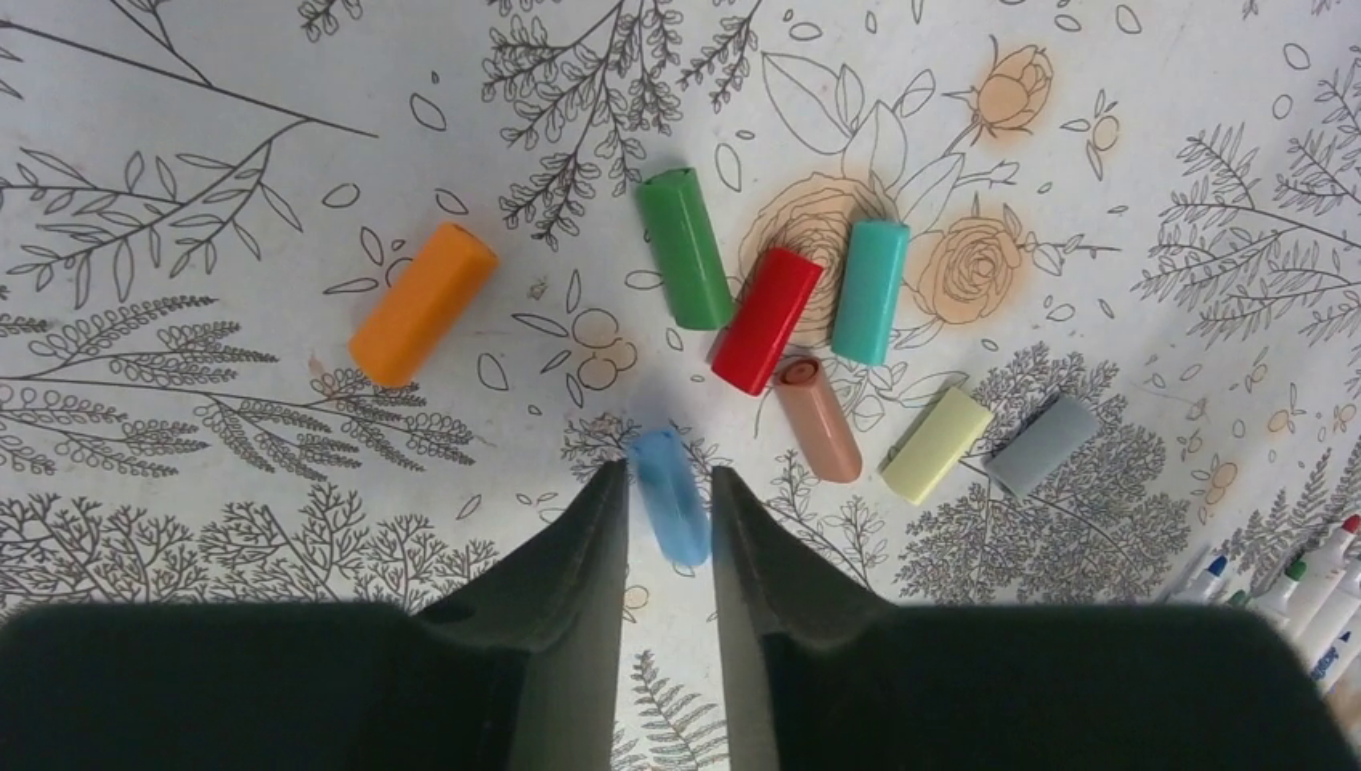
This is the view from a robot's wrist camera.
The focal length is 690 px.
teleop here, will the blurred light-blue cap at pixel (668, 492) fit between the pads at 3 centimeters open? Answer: yep
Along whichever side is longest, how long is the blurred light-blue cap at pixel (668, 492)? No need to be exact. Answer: 3 centimeters
